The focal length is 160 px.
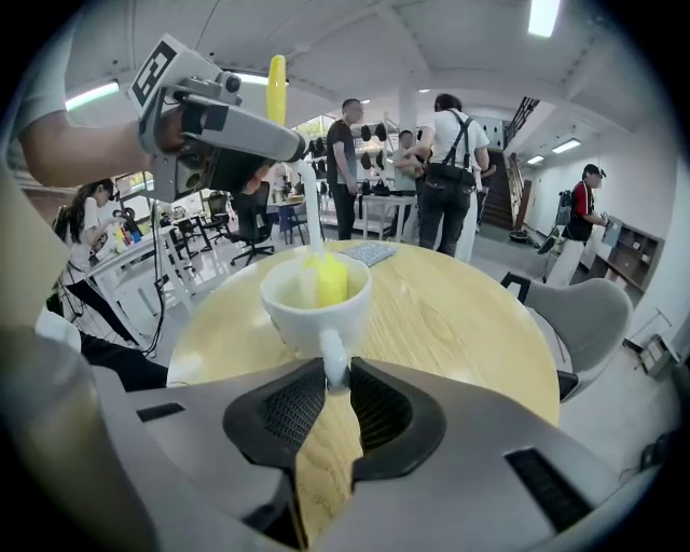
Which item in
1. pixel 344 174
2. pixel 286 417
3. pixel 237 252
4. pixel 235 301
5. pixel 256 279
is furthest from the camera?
pixel 237 252

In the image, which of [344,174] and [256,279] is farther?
[344,174]

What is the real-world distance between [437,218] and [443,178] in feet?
0.96

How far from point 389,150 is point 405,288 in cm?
266.8

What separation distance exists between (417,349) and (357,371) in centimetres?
11.7

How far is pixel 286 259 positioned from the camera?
401mm

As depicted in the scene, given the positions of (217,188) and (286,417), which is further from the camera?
(217,188)

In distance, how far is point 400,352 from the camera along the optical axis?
17.1 centimetres

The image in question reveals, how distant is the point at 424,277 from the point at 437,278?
0.089ft

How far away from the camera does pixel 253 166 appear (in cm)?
13.3

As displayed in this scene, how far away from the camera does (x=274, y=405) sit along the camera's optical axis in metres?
0.06

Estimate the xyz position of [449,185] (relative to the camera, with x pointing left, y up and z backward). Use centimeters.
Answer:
(-70.8, 60.9, -89.1)

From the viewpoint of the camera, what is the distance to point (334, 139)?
1266 millimetres

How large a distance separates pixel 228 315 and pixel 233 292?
0.215 ft

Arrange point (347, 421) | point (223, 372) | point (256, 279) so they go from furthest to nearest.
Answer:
point (256, 279) → point (223, 372) → point (347, 421)

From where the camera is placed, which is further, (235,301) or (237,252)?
(237,252)

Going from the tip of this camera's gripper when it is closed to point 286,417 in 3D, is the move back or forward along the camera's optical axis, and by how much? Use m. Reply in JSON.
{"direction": "back", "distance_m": 0.043}

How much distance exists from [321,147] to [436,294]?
340.9cm

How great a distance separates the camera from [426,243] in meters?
1.20

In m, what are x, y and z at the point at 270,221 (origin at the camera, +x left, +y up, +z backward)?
(0.927, 0.715, -1.932)

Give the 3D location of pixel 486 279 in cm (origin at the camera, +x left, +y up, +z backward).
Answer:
(-31.4, -0.5, -28.8)

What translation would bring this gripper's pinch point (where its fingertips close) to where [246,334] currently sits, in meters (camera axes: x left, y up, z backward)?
(0.122, -0.024, -0.089)

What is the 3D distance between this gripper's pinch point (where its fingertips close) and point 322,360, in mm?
9

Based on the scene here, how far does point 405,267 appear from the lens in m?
0.34

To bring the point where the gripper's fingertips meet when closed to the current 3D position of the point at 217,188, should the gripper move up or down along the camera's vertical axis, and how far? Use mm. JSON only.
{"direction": "up", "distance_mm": 156}

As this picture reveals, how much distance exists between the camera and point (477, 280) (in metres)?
0.29

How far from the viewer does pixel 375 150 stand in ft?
6.65
